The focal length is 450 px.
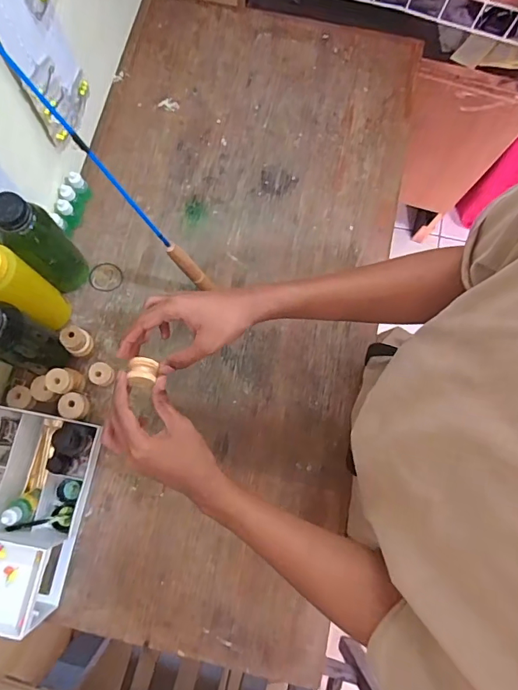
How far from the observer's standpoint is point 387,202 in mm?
716

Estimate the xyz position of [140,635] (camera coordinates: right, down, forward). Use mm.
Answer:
(-146, 358, 556)

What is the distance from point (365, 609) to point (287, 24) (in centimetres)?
87.6

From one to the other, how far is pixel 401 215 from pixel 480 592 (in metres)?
1.301

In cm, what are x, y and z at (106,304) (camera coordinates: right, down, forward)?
(-22.4, -5.9, 65.3)

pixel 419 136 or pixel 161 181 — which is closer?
pixel 161 181

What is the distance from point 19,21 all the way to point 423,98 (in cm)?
77.8

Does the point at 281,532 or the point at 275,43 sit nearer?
the point at 281,532

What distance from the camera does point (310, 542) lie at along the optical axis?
0.420 metres

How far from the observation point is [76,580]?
1.904 ft

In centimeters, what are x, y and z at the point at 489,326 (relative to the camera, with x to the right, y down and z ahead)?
(15.8, -1.2, 31.5)

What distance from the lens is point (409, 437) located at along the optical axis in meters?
0.360

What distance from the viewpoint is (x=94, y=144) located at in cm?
73.0

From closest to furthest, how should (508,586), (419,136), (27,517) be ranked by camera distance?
(508,586) < (27,517) < (419,136)

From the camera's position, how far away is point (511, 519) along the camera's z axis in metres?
0.243

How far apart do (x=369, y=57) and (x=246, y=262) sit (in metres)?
0.432

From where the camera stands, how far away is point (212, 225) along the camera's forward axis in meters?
0.691

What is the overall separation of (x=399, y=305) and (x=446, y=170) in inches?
32.98

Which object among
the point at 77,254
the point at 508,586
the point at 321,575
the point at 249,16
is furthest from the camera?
the point at 249,16

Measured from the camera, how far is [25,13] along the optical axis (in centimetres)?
46.4

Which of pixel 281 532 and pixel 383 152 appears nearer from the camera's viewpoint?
pixel 281 532

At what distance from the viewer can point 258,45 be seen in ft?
2.525

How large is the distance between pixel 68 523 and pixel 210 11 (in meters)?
0.845
